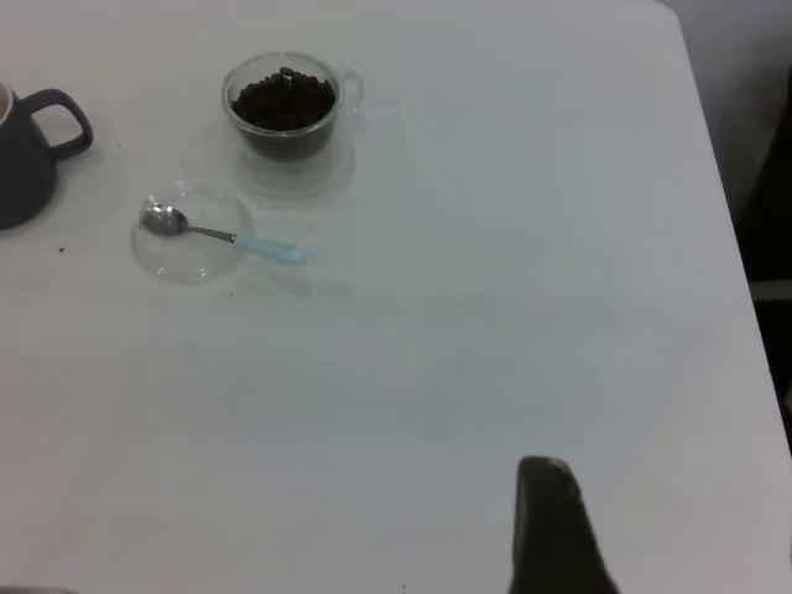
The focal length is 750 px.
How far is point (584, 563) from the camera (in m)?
0.093
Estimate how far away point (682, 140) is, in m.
0.634
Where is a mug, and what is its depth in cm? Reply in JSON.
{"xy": [29, 172], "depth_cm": 54.2}
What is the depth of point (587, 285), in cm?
55.5
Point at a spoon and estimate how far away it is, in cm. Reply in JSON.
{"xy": [163, 219], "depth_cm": 56.8}
